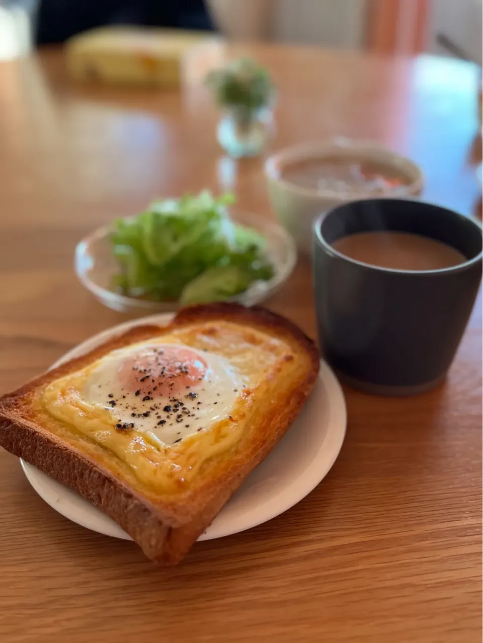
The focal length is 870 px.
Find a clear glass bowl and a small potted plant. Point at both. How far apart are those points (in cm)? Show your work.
Clear glass bowl: at (106, 266), depth: about 57.5 cm
Small potted plant: at (243, 106), depth: about 73.9 cm
Gap in the image plane: about 17.1 cm
Depth gap = 73.9 - 57.5 = 16.4 cm
Total distance = sqrt(gap in the image plane^2 + depth gap^2) = sqrt(17.1^2 + 16.4^2) = 23.7 cm
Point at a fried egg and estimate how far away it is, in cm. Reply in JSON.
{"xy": [164, 390], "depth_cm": 42.0}
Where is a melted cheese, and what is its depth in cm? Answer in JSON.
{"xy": [145, 443], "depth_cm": 39.9}
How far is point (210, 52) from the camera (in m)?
0.954
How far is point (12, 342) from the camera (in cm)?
50.7
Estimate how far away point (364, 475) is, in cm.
42.5
